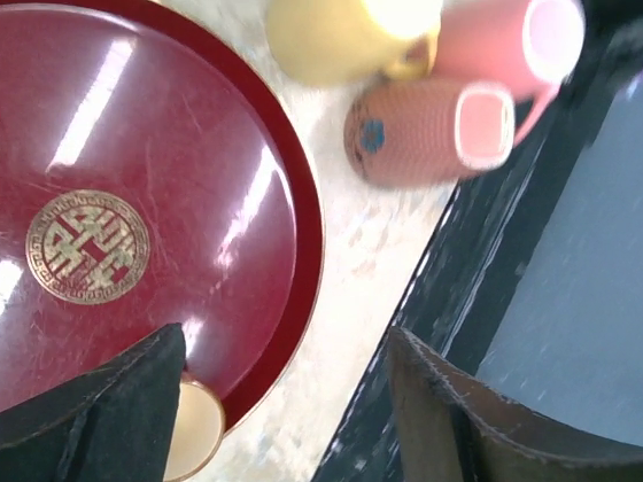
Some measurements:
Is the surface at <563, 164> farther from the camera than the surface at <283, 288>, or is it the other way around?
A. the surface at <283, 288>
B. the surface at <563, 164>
B.
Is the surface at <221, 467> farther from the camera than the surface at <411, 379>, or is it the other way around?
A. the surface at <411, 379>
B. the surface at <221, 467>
B.
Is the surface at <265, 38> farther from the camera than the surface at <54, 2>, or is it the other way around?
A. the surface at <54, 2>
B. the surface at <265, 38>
B.
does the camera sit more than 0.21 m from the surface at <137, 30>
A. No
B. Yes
B.
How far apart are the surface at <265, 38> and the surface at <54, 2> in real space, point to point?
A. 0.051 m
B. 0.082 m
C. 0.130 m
C.
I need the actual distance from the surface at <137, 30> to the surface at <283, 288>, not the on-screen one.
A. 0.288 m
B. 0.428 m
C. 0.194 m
C.
